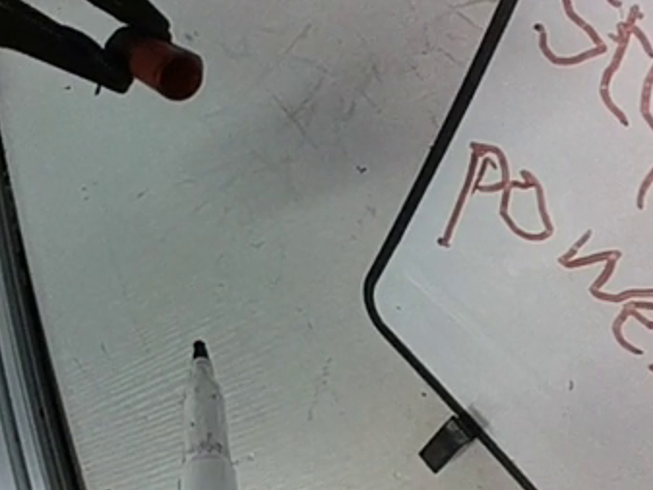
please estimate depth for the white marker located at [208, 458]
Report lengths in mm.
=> ~104 millimeters
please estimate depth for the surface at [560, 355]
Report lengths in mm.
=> ~244 millimeters
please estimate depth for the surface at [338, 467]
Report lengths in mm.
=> ~317 millimeters
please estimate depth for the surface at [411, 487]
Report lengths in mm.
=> ~310 millimeters
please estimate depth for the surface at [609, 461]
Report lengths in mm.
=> ~242 millimeters
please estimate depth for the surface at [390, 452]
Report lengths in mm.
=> ~317 millimeters
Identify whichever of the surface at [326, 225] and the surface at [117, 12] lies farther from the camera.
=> the surface at [326, 225]
